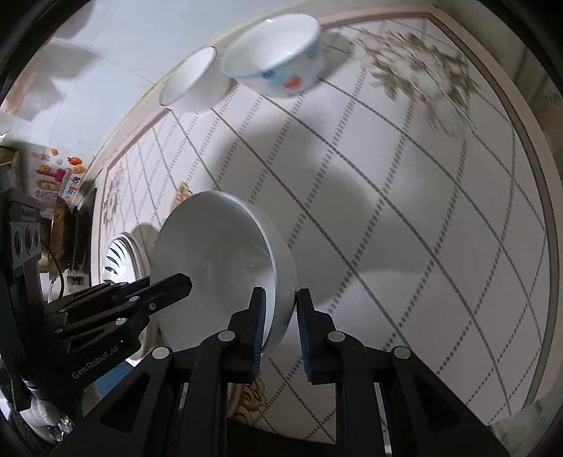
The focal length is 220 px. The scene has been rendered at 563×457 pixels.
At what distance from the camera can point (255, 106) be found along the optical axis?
0.225m

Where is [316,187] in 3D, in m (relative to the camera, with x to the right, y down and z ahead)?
(0.031, -0.045, 0.184)

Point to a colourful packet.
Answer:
(56, 176)

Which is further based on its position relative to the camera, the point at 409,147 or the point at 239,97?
the point at 239,97

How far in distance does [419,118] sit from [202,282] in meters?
0.243

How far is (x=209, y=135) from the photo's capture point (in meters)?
0.256

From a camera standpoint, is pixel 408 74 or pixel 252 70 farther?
pixel 252 70

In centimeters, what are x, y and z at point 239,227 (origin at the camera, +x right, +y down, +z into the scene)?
(-3.2, -1.0, 16.4)

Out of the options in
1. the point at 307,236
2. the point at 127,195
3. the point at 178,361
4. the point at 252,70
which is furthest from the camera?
the point at 127,195

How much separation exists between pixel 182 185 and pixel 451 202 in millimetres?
306

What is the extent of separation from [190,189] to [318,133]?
6.79 inches

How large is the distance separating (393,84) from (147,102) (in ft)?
1.502

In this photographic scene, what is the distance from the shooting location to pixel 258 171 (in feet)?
0.699

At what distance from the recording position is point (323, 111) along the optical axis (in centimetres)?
18.6

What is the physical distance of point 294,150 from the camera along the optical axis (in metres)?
0.196

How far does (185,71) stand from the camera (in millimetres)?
240

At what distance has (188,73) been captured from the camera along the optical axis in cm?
24.4

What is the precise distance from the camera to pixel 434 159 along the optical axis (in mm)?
138
